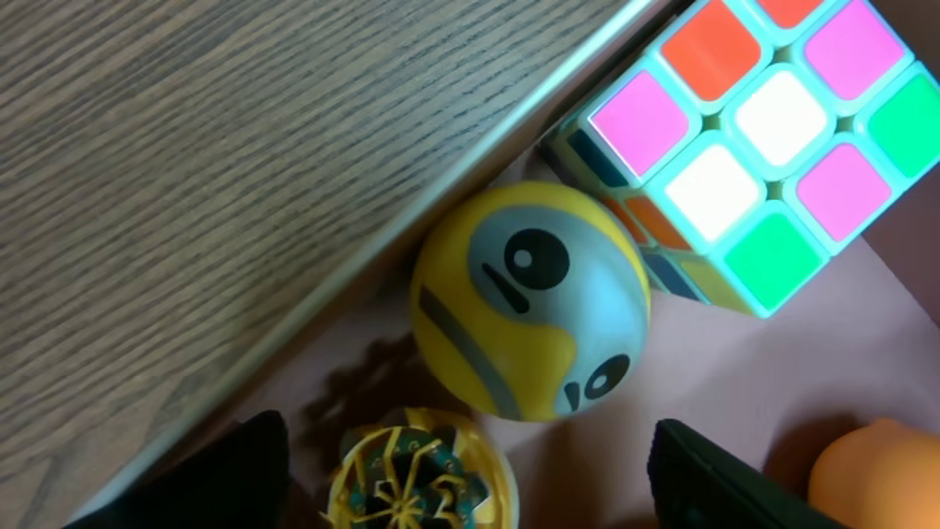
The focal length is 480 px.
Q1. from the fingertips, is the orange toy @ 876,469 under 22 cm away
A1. yes

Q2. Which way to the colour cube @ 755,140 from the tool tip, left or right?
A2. right

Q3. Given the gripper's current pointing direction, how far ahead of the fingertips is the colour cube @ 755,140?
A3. 2.3 cm

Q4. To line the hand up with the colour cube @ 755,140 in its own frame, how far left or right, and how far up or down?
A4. 5.6 cm to the right, then 5.4 cm up

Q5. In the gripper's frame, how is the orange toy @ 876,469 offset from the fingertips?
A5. 11.5 cm to the right, then 3.8 cm down, then 2.4 cm forward

